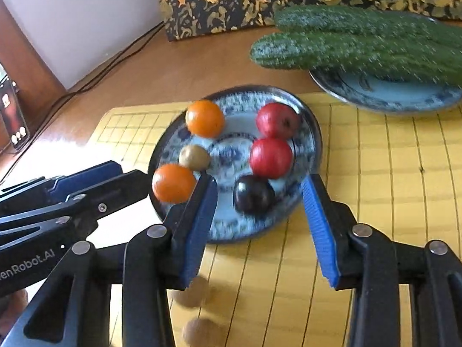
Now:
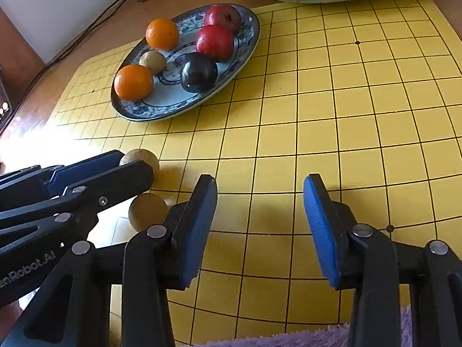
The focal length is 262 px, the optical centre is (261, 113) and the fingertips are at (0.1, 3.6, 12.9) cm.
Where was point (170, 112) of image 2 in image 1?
[219, 233]
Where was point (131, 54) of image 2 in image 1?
[168, 132]
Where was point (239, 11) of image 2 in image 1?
[297, 112]
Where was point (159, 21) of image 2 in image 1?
[202, 104]
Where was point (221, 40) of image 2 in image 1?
[280, 158]
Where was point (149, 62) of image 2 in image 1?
[191, 162]
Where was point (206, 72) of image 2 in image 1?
[263, 199]
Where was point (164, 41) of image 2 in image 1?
[208, 130]
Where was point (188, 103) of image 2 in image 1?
[240, 228]
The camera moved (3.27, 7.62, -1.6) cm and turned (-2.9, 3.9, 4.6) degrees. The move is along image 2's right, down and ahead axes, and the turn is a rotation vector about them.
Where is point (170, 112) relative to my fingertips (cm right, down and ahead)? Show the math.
In image 1: (219, 233)
Lens distortion: too large to triangulate
Estimated depth ≈ 16.8 cm
Right of the camera ≈ -6.0 cm
Down from the camera ≈ -0.1 cm
Offset = (right, down, depth) − fingertips = (-6.0, -0.1, 16.8) − (0.1, 3.6, 12.9) = (-6.1, -3.7, 3.9) cm
Would closing now pinch that exact spot? no
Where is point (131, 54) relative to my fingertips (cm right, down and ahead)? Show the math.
In image 1: (168, 132)
Lens distortion: too large to triangulate
Estimated depth ≈ 24.7 cm
Right of the camera ≈ -13.6 cm
Down from the camera ≈ -6.1 cm
Offset = (right, down, depth) − fingertips = (-13.6, -6.1, 24.7) − (0.1, 3.6, 12.9) = (-13.7, -9.7, 11.8) cm
Would closing now pinch that exact spot? no
